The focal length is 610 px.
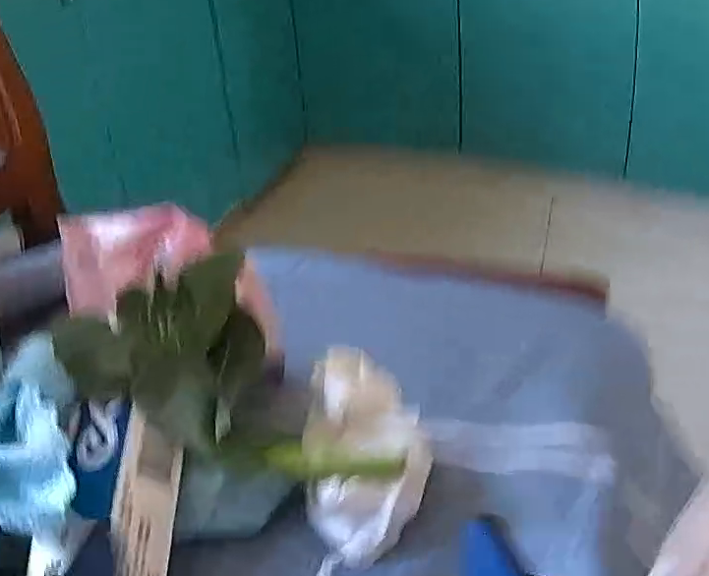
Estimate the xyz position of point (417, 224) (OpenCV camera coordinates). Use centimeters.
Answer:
(14.0, -14.2, 134.0)

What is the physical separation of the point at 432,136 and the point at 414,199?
0.211 m

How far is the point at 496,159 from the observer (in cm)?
150.2

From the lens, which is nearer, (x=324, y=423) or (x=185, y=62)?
(x=324, y=423)

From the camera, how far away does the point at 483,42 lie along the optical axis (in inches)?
52.85

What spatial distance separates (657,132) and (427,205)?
60.4 centimetres

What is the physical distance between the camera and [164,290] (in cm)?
22.4

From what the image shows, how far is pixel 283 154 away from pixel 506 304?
128.1 centimetres

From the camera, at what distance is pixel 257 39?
4.300 ft

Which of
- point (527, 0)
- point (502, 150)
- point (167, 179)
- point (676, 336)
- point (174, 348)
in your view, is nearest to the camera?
point (174, 348)

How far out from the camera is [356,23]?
1.416 meters

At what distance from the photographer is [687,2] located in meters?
1.103

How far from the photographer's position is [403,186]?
59.15 inches

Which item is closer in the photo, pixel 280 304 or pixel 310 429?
pixel 310 429

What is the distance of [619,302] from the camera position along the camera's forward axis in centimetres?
108.2

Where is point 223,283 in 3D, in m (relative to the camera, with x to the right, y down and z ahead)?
(-0.050, -0.002, 0.229)

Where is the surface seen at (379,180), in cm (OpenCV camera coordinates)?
(6.5, -27.6, 153.4)

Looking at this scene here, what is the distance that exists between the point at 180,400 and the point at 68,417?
5.1 centimetres

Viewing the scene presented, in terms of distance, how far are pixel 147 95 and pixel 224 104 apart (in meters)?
0.262

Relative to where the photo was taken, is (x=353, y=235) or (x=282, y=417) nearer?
(x=282, y=417)

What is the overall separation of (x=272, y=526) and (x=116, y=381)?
8.1cm

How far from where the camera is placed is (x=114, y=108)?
36.35 inches

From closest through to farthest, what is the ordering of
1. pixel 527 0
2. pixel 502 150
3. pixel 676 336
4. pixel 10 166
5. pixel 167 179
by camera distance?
pixel 10 166, pixel 676 336, pixel 167 179, pixel 527 0, pixel 502 150
